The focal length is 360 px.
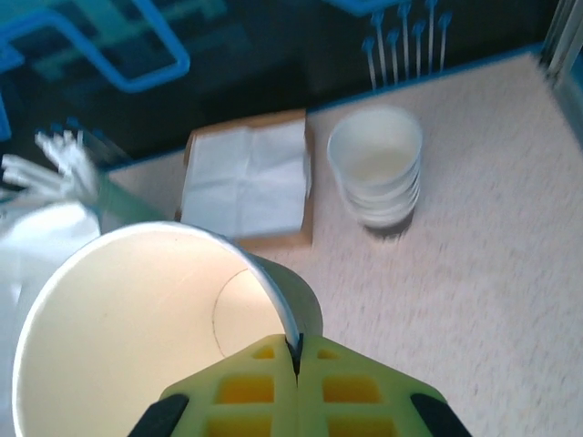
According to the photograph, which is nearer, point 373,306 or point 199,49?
point 373,306

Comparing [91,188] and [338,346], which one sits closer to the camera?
[338,346]

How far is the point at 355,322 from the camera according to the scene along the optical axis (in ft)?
1.518

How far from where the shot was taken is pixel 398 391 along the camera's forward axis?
6.3 cm

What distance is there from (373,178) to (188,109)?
1.357 feet

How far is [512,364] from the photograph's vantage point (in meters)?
0.392

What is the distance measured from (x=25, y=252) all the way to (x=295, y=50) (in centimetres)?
43.7

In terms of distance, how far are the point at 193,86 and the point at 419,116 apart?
36.5cm

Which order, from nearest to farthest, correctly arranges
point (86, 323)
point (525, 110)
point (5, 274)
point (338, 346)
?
point (338, 346) < point (86, 323) < point (5, 274) < point (525, 110)

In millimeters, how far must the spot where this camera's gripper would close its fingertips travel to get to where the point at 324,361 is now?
19

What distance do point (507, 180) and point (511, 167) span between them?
20 mm

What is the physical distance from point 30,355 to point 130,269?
3.7 centimetres

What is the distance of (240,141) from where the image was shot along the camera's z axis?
58.5 cm

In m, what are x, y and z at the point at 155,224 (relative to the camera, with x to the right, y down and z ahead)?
(-0.038, 0.001, 0.098)

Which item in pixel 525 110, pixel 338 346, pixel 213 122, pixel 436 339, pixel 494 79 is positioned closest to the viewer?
pixel 338 346

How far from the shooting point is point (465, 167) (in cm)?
50.0

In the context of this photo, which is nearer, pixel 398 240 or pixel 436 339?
pixel 436 339

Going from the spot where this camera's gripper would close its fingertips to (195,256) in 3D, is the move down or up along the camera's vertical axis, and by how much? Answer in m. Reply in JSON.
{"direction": "up", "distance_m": 0.021}

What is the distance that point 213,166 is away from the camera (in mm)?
585

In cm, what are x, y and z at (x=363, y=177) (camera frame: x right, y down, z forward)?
(6.8, -4.4, 34.8)

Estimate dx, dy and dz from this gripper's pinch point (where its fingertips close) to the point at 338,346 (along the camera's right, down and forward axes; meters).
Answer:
(0.009, -0.006, -0.010)

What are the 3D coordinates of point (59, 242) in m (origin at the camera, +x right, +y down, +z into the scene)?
(-0.238, 0.021, 0.361)

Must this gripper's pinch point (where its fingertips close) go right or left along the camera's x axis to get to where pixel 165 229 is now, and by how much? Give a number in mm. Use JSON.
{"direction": "left", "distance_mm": 37}

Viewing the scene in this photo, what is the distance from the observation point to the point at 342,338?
18.11 inches

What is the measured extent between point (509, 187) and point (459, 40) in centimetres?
24.3

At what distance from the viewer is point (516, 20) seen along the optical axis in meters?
0.513

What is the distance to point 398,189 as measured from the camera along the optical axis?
342mm
